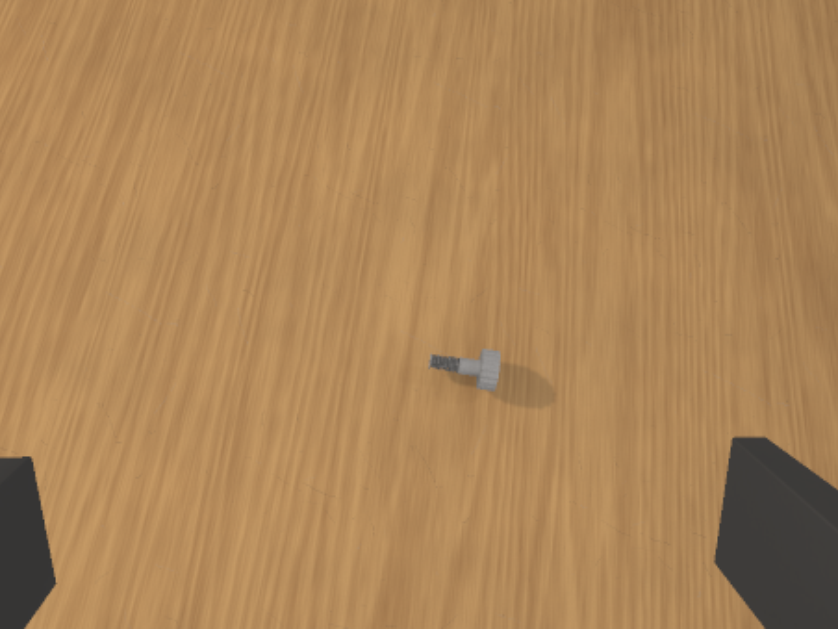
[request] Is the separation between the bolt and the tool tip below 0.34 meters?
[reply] Yes.
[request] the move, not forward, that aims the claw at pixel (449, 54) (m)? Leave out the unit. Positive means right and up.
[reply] [0.041, 0.096]
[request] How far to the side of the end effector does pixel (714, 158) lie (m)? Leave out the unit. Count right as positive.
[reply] 0.186
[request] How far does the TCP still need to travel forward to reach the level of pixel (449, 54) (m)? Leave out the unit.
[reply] 0.308
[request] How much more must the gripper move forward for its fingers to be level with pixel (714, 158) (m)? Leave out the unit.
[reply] 0.266
